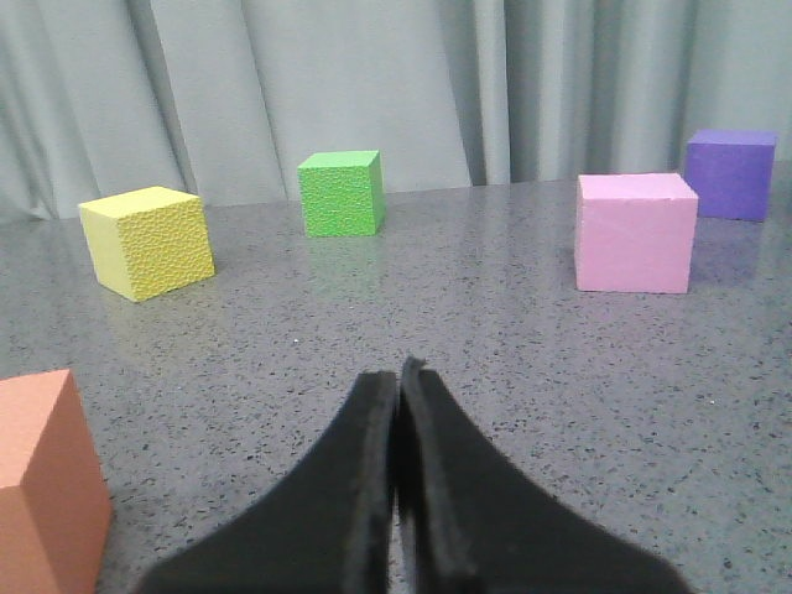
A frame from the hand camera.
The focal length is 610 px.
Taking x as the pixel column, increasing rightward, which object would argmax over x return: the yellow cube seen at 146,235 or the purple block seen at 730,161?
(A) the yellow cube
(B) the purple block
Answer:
B
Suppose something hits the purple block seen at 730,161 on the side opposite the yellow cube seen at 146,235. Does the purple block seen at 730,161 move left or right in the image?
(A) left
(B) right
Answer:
A
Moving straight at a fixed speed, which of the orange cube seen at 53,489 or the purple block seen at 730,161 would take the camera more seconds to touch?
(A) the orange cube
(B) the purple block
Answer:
B
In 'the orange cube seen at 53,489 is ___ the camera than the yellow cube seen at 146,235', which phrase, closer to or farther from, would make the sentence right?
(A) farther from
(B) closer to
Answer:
B
